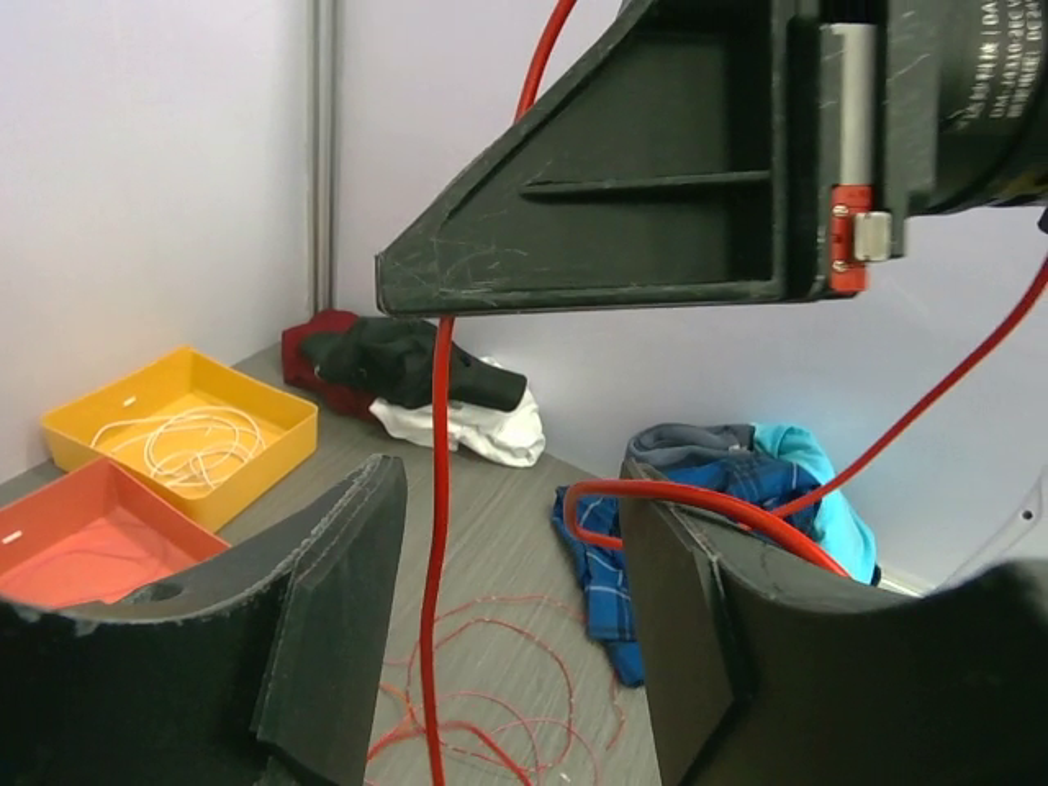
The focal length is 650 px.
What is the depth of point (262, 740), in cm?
6.8
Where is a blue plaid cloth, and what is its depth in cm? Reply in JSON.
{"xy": [758, 478], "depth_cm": 60.6}
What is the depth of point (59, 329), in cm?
62.1
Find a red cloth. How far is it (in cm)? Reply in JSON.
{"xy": [344, 400], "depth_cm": 79.8}
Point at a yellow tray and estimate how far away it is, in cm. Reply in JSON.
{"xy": [85, 429], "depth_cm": 66.7}
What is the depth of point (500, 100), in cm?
70.7
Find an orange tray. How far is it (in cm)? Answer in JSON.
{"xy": [89, 539], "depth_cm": 59.2}
